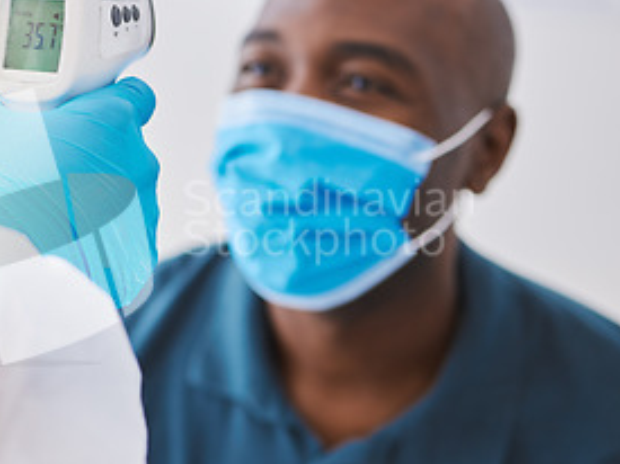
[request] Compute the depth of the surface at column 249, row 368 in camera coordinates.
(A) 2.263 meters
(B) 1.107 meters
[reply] B
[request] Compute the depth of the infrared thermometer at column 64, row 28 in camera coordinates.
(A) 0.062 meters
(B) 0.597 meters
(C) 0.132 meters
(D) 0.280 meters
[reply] B
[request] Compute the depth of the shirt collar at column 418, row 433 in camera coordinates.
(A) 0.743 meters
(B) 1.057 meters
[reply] B
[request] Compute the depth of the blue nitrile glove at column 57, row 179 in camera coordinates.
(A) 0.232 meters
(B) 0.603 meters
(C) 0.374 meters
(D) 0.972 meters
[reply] B
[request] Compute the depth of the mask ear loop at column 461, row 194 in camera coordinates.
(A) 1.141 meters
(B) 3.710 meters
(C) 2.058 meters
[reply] A
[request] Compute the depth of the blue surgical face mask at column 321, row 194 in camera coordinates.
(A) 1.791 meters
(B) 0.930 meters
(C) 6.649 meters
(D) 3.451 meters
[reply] B
